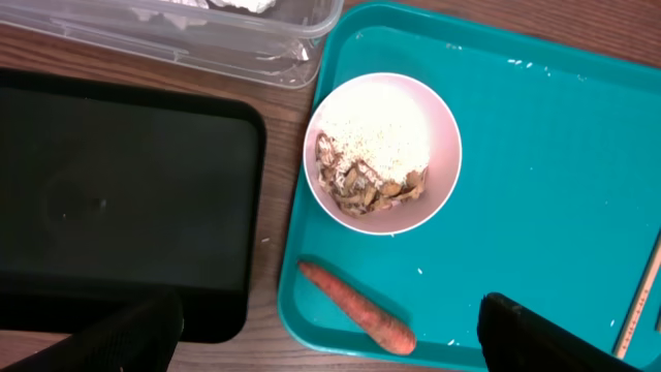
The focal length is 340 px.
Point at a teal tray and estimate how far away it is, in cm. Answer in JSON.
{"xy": [540, 234], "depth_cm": 31.8}
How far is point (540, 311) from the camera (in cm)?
32.5
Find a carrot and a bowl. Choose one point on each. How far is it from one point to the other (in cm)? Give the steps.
Carrot: pixel (386, 330), depth ≈ 28.4 cm
Bowl: pixel (384, 222), depth ≈ 26.7 cm
Difference across the image ≈ 9.3 cm
Depth difference = 28.4 − 26.7 = 1.7 cm
Total distance = √(difference across the image² + depth difference²) = √(9.3² + 1.7²) = 9.5 cm
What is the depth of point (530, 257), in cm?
31.9
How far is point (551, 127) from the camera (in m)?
0.311
